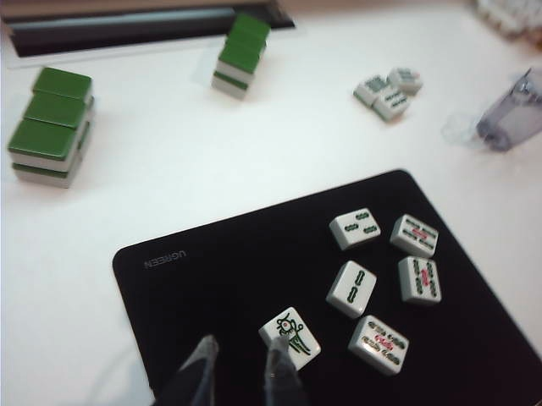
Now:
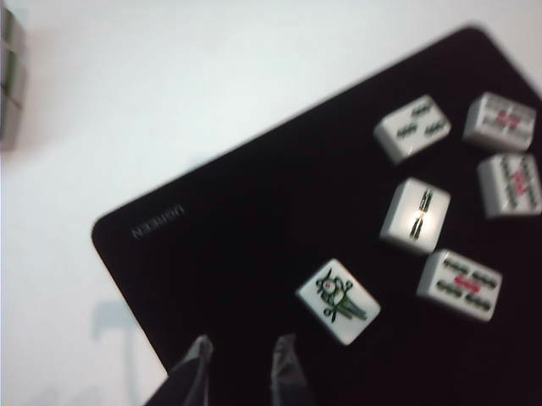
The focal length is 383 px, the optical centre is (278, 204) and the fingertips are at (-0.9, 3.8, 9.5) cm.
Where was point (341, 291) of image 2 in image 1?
[294, 330]
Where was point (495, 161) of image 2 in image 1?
[410, 260]
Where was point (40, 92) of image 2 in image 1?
[97, 153]
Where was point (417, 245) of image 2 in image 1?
[351, 307]
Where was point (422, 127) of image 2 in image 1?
[361, 226]
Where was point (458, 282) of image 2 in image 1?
[378, 339]
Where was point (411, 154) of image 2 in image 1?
[352, 244]
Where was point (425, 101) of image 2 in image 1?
[365, 211]
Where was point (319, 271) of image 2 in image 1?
[280, 313]
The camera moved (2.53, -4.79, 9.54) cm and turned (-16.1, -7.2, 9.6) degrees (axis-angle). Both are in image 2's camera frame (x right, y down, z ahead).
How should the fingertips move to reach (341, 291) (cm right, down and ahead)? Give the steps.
Same point in image 1: (294, 330)
Lens distortion: small
Corrected for the turn = (294, 330) rotated by (16.1, 7.2, -9.6) degrees = (352, 211)
Shift in y = 211 − 291 = -80 px
Pixels from centre = 211 − 204 = 7 px
Depth = (focal length × move down − pixels from centre × move ahead) ÷ shift = (383 × (-4.79) − 7 × 9.54) ÷ (-80) = (-1834.57 − 66.78) ÷ (-80) = -1901.35 ÷ (-80) = 23.8 cm
Right of the camera = (x − centre x) × depth ÷ focal length = (341 − 278) × 23.8 ÷ 383 = 3.9 cm
Down from the camera = (y − centre y) × depth ÷ focal length = (291 − 204) × 23.8 ÷ 383 = 5.4 cm
From the fingertips = (right, down, depth) − fingertips = (3.9, 5.4, 23.8) − (-0.9, 3.8, 9.5) = (4.8, 1.6, 14.3) cm
Would closing now pinch that exact spot? no
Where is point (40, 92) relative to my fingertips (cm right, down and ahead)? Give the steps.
Same point in image 1: (97, 153)
Lens distortion: small
Corrected for the turn = (97, 153) rotated by (16.1, 7.2, -9.6) degrees = (128, 71)
Shift in x = 128 − 40 = 88 px
Pixels from centre = 128 − 278 = -150 px
Depth = (focal length × move right − pixels from centre × move ahead) ÷ shift = (383 × 2.53 − (-150) × 9.54) ÷ 88 = (968.99 − (-1431)) ÷ 88 = 2399.99 ÷ 88 = 27.3 cm
Right of the camera ≈ -16.8 cm
Down from the camera ≈ -7.9 cm
From the fingertips = (right, down, depth) − fingertips = (-16.8, -7.9, 27.3) − (-0.9, 3.8, 9.5) = (-15.9, -11.7, 17.8) cm
Would closing now pinch that exact spot? no
